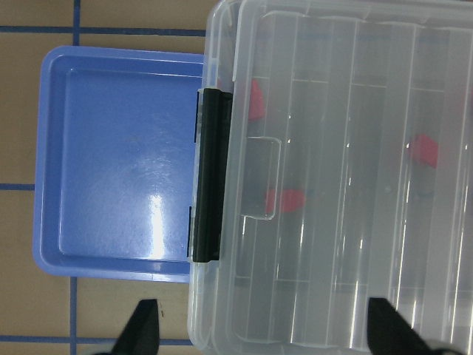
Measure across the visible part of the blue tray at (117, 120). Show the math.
Actual size ≈ 33.1 cm
Opposite edges: (108, 276), (123, 50)
Size in pixels = √((123 − 108)² + (276 − 50)²) = 226 px
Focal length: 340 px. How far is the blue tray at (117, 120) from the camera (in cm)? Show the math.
Depth = focal length × actual size / size in pixels = 340 × 33.1 / 226 = 49.8 cm
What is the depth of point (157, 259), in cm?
52.4
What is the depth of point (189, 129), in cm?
52.0
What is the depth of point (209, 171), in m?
0.35
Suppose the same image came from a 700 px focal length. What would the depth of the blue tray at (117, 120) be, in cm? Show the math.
Depth = focal length × actual size / size in pixels = 700 × 33.1 / 226 = 102.5 cm
